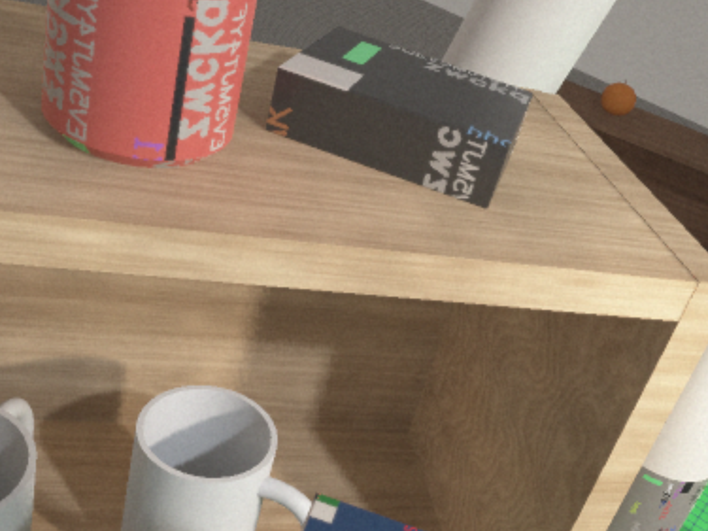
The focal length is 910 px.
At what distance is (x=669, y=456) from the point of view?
45.4cm

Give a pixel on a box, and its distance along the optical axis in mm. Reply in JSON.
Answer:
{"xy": [399, 114], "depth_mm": 330}

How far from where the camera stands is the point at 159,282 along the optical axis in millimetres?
493

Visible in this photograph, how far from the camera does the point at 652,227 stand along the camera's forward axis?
35.8 centimetres

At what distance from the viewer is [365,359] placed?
1.810 feet

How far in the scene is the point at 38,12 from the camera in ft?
1.31

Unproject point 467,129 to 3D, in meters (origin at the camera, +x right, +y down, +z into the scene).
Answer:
(0.041, -0.049, 0.326)

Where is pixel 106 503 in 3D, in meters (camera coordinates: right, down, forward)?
(-0.133, 0.128, 0.488)

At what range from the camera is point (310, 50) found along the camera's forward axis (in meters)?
0.36

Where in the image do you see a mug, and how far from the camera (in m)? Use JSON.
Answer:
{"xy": [199, 516], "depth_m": 0.413}

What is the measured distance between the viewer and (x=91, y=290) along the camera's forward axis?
0.49 metres

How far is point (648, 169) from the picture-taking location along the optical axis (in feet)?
6.71
